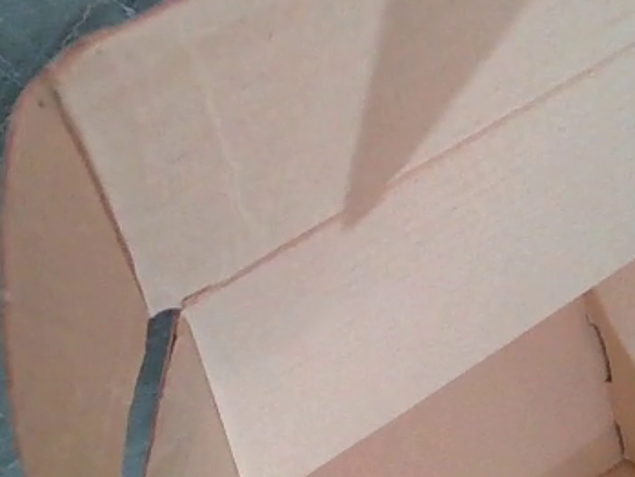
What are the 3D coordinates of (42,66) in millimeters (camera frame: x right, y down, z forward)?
(-64, -41, 164)

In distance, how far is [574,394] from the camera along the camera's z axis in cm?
26.5

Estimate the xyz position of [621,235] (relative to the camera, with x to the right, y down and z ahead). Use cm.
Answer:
(7.0, 0.0, 17.8)

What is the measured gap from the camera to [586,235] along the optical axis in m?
0.16

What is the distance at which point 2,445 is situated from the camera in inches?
6.95

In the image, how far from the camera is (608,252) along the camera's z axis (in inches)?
7.05

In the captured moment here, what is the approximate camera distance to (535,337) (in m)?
0.25

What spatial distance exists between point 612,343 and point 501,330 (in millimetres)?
105

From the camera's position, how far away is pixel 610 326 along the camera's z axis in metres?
0.25

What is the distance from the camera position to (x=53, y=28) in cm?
16.3

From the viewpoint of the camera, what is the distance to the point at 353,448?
8.82 inches

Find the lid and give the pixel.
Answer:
[461, 188]
